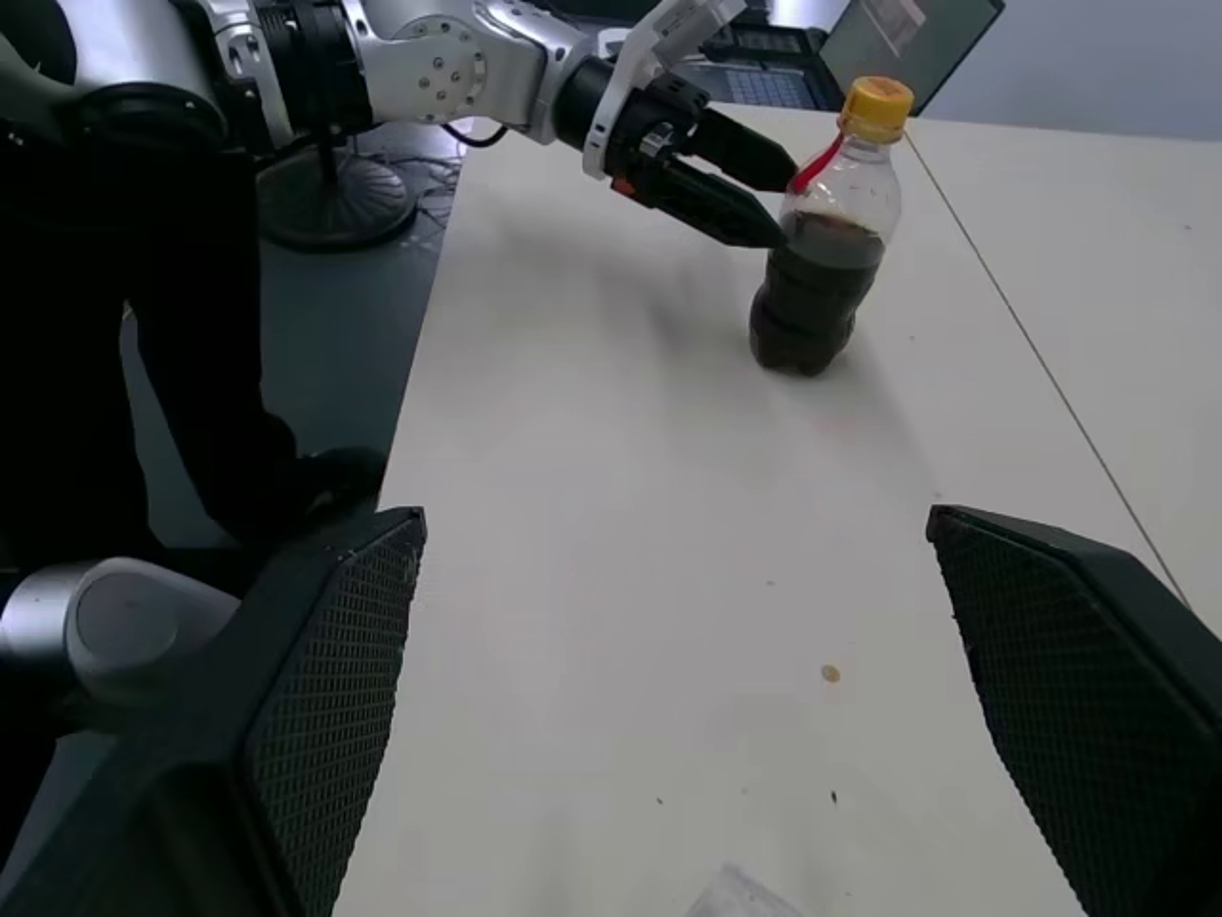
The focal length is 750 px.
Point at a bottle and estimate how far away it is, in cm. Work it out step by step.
Pixel: (842, 201)
Endpoints: (776, 369), (893, 81)
Span in pixels = sqrt((893 - 776)^2 + (369 - 81)^2) = 311 px
Actual span ≈ 15.0 cm
Distance from the camera = focal length * actual span / span in pixels = 750 * 15.0 / 311 = 36.2 cm
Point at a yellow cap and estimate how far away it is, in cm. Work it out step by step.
Pixel: (881, 104)
Endpoints: (848, 99), (906, 118)
Span in pixels = sqrt((906 - 848)^2 + (118 - 99)^2) = 61 px
Actual span ≈ 2.8 cm
Distance from the camera = focal length * actual span / span in pixels = 750 * 2.8 / 61 = 34.4 cm
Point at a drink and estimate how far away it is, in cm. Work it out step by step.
Pixel: (816, 285)
Endpoints: (765, 278), (855, 312)
Span in pixels = sqrt((855 - 765)^2 + (312 - 278)^2) = 96 px
Actual span ≈ 5.0 cm
Distance from the camera = focal length * actual span / span in pixels = 750 * 5.0 / 96 = 39.1 cm
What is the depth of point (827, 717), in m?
0.295
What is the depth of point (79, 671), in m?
0.380
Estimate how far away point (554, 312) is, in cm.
43.7
